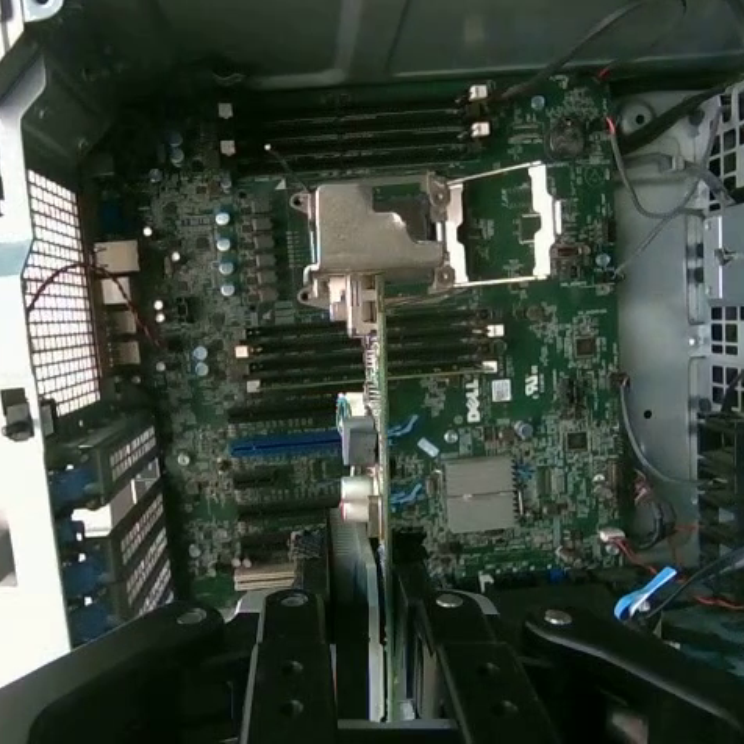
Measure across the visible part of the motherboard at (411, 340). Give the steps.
Real size ≈ 29.4 cm
Edges: (127, 353), (616, 332)
Apparent size = √((616 - 127)² + (353 - 332)²) = 489 px
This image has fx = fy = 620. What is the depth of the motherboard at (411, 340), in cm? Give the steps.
Depth = focal length × real size / apparent size = 620 × 29.4 / 489 = 37.3 cm
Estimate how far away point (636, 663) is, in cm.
8.6
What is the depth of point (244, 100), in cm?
35.3
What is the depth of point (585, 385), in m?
0.379
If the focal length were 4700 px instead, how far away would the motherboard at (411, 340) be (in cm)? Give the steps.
Depth = focal length × real size / apparent size = 4700 × 29.4 / 489 = 282.6 cm
